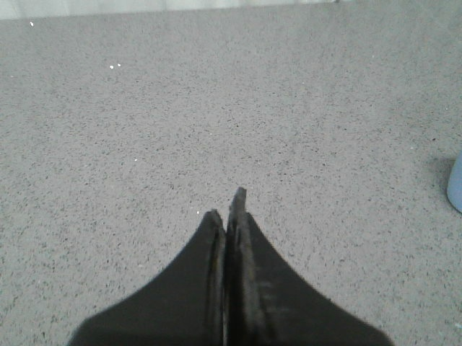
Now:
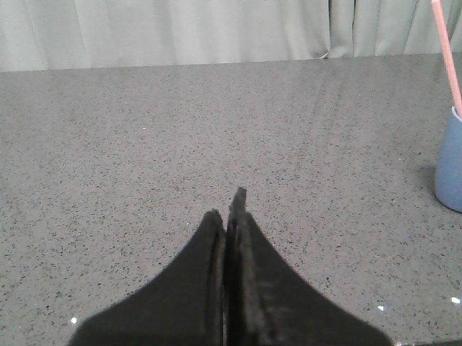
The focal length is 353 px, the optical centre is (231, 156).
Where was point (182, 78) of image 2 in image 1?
[173, 32]
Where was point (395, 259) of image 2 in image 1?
[399, 276]
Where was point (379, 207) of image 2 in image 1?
[386, 210]
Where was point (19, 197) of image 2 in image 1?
[4, 198]
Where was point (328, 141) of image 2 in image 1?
[335, 122]
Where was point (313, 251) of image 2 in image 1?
[316, 268]
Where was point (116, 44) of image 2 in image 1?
out of view
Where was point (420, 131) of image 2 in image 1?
[436, 108]
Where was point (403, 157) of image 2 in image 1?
[415, 145]
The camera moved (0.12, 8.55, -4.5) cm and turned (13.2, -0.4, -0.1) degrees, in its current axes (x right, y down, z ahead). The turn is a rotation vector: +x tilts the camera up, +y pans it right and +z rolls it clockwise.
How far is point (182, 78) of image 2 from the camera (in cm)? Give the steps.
Match in image 1: (173, 32)
Lens distortion: small
With the camera's turn undone = (173, 32) rotated by (-13.2, 0.4, 0.1) degrees = (179, 118)
Shift in y = 118 - 78 = 40 px
Pixels from centre = 118 - 156 = -38 px
Depth = (focal length · move down - pixels from centre · move ahead) / shift = (353 · 8.55 - (-38) · (-4.5)) / 40 = (3018.15 - 171) / 40 = 2847.15 / 40 = 71.2 cm
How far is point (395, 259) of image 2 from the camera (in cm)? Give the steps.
Match in image 1: (399, 276)
Lens distortion: small
With the camera's turn undone = (399, 276) rotated by (-13.2, 0.4, 0.1) degrees = (422, 377)
Shift in y = 377 - 259 = 118 px
Pixels from centre = 377 - 156 = 221 px
Depth = (focal length · move down - pixels from centre · move ahead) / shift = (353 · 8.55 - 221 · (-4.5)) / 118 = (3018.15 - (-994.5)) / 118 = 4012.65 / 118 = 34.0 cm
